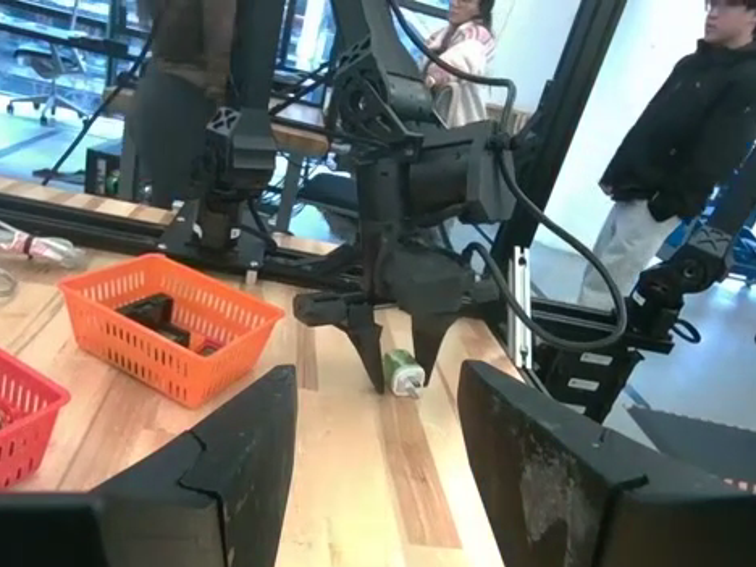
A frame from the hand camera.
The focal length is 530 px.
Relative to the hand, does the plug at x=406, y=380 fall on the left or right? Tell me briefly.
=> For the plug at x=406, y=380, it's right.
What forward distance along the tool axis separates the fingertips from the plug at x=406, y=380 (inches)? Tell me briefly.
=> Around 12.5 in to go.
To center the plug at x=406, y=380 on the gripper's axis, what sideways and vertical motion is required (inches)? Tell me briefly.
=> You'd move 2.0 in right and 6.9 in down.
